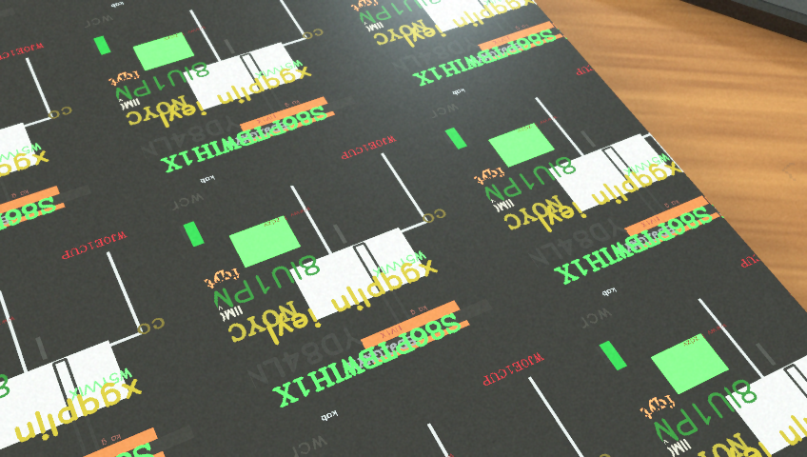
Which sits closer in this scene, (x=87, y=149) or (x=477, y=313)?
(x=477, y=313)

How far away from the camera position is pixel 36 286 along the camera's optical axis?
0.645ft

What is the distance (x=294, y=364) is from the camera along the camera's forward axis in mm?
189

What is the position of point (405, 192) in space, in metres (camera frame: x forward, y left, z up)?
(0.215, -0.001, 0.008)

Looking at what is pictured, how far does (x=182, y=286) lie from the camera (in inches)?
7.80

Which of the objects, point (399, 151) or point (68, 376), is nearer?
point (68, 376)

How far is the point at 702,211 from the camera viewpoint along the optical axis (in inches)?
8.47

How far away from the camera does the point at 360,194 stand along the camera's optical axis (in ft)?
0.702

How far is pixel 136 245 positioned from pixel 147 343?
2.4cm

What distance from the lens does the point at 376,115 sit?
0.749ft

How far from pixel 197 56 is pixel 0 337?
3.27 inches

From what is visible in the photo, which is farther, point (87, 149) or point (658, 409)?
point (87, 149)

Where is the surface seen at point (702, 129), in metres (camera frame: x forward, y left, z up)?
(0.249, -0.075, 0.025)

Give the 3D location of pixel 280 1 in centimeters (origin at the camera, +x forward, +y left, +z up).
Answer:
(25.0, 3.1, 5.7)

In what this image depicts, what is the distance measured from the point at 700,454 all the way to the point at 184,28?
0.504 ft

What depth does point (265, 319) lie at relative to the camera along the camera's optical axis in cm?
19.4

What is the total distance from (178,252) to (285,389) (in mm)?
39

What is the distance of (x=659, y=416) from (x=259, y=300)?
8.0cm

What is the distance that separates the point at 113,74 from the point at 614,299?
125 millimetres

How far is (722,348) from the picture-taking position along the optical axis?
0.195 m

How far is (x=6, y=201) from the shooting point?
0.209 meters
